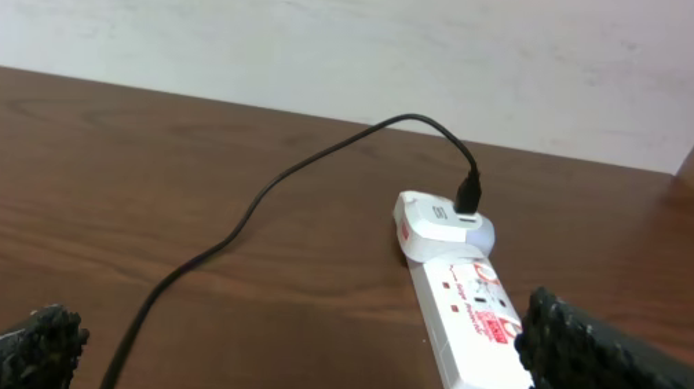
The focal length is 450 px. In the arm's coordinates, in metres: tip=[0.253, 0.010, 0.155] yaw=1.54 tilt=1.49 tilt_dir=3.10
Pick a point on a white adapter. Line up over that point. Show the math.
White adapter: at (448, 239)
Where the gripper would land: below the image
Error right in the image ~ 0.137 m
Error up in the image ~ 0.204 m
Image right, in the arm's axes = (cos(yaw), sin(yaw)) = (cos(1.54), sin(1.54)) = (0.031, 1.000)
Image up, in the arm's axes = (-sin(yaw), cos(yaw)) = (-1.000, 0.031)
Move = error right * image right + error up * image up = 0.137 * (0.031, 1.000) + 0.204 * (-1.000, 0.031) = (-0.200, 0.143) m
New position = tip + move = (0.253, 0.010) + (-0.200, 0.143) = (0.053, 0.153) m
Distance to move = sqrt((-0.200)**2 + 0.143**2) = 0.246 m
Lined up before moving (within 0.02 m)? 0.246 >= 0.02, so no
